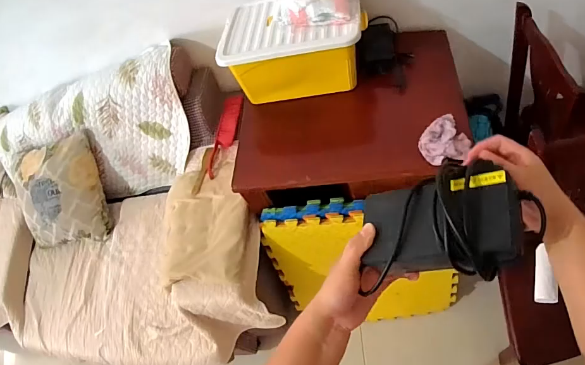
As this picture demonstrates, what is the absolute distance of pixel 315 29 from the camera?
0.969 metres

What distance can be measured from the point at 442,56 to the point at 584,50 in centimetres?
70.7

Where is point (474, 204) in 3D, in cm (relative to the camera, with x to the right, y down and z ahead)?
(17.3, 2.1, 34.2)

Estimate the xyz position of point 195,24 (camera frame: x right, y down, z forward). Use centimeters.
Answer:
(-37.5, -55.7, 129.7)

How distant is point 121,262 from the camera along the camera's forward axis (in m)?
1.410

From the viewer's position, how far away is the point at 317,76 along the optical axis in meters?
1.041

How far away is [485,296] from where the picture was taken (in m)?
1.378

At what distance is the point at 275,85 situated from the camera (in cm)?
108.0

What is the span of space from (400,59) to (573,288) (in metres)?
0.886

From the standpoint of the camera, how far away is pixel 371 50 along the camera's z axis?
3.665 ft

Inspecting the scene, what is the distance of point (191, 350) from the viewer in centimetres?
116.8

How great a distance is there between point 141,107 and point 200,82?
0.775 ft

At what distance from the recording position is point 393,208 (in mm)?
387

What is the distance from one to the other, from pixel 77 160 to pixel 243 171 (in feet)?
2.651

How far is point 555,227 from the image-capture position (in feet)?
1.152

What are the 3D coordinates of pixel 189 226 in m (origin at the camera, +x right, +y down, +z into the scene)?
(-0.333, 0.134, 1.207)
